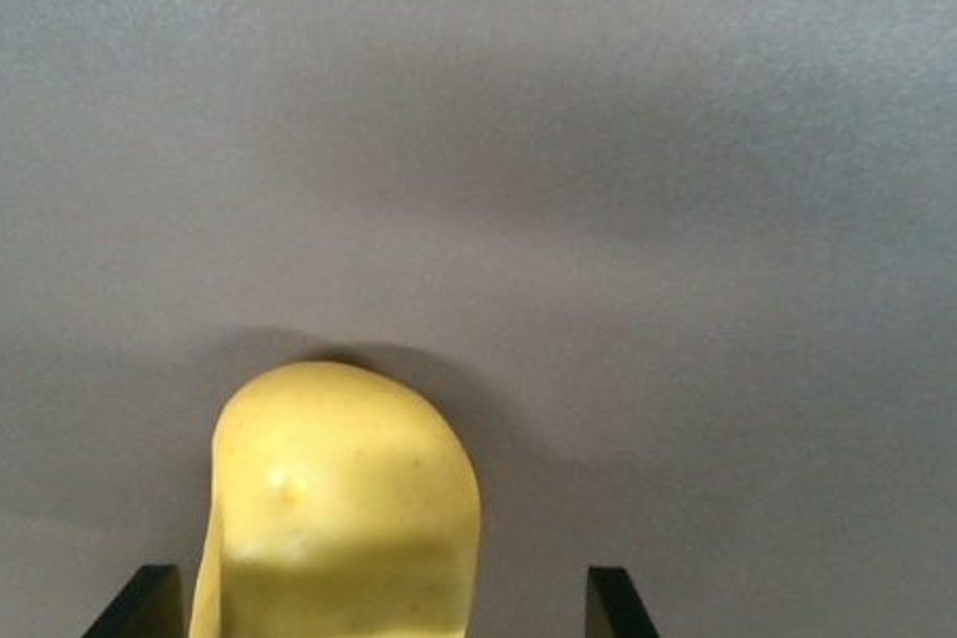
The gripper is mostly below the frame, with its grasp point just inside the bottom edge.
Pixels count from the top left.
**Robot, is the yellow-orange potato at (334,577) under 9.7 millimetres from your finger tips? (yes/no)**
No.

